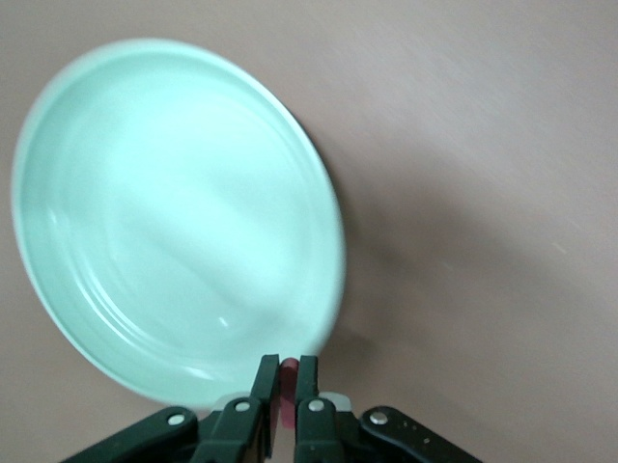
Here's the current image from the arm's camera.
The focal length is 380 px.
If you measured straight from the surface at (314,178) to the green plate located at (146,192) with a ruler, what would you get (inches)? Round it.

Roughly 4 inches

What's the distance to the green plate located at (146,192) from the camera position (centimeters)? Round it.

Roughly 22 centimeters

